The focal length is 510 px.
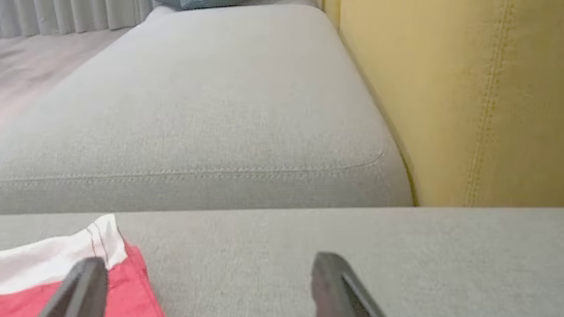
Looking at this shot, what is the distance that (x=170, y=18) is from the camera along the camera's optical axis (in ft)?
4.546

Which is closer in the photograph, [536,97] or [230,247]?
[230,247]

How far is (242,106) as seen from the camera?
25.67 inches

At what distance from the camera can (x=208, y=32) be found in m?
1.144

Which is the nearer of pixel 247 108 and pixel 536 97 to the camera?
pixel 536 97

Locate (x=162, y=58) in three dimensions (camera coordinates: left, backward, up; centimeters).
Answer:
(21.4, -92.0, 17.9)

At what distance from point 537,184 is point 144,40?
0.861m

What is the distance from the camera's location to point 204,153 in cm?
56.9

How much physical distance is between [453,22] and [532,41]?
0.084m

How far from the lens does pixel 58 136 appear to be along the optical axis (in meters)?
0.606

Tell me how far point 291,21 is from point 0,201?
34.08 inches

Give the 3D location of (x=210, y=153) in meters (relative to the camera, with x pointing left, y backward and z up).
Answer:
(0.080, -0.569, 0.006)

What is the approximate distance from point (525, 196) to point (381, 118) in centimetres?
23.3

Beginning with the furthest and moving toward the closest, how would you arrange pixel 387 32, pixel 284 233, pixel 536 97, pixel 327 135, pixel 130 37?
1. pixel 130 37
2. pixel 387 32
3. pixel 327 135
4. pixel 536 97
5. pixel 284 233

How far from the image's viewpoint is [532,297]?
279mm

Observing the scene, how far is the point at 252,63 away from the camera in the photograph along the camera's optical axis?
0.856 m

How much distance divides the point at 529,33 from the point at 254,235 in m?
0.280

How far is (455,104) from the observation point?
1.713ft

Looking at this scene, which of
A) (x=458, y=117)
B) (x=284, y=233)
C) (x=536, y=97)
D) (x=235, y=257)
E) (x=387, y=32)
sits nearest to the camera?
(x=235, y=257)

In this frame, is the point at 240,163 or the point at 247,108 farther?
the point at 247,108

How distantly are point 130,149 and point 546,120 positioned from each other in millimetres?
409

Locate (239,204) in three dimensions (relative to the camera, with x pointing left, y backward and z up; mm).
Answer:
(46, -545, -50)

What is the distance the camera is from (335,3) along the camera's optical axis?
5.044 ft
